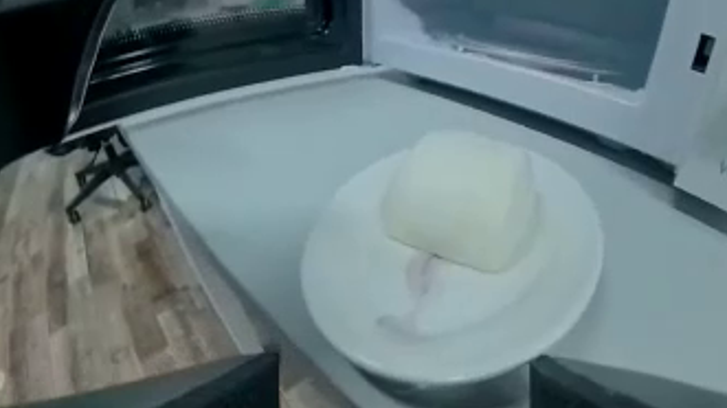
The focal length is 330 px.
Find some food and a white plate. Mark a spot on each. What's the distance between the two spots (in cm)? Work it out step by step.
Food: pixel (462, 200), depth ≈ 12.2 cm
White plate: pixel (394, 336), depth ≈ 10.4 cm
Offset across the image ≈ 5.1 cm
Depth offset = 12.2 − 10.4 = 1.8 cm
Distance = √(offset across the image² + depth offset²) = √(5.1² + 1.8²) = 5.4 cm
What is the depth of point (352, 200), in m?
0.150
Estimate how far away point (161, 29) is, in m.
0.239
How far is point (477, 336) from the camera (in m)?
0.102
